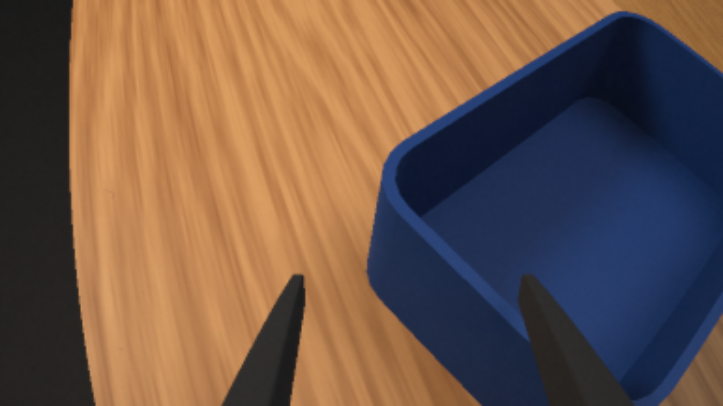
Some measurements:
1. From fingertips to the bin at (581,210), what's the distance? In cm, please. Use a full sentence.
From the end effector fingertips to the bin at (581,210) it is 12.6cm.
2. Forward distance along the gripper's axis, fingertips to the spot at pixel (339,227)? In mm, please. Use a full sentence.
Along the tool axis, the spot at pixel (339,227) sits beyond the tool tip by 81mm.
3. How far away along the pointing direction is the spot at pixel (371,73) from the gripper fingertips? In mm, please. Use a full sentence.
Moving straight along its axis, the tool tip reaches the level of the spot at pixel (371,73) after 158mm.
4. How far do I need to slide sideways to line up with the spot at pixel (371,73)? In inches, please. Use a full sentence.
Compared with the fingertips, the spot at pixel (371,73) sits off to the side by 0.4in left.
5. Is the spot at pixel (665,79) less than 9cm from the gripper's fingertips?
Nope
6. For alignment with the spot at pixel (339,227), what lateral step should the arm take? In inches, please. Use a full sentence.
I need to move sideways to line up with the spot at pixel (339,227), and the move is 0.9in left.
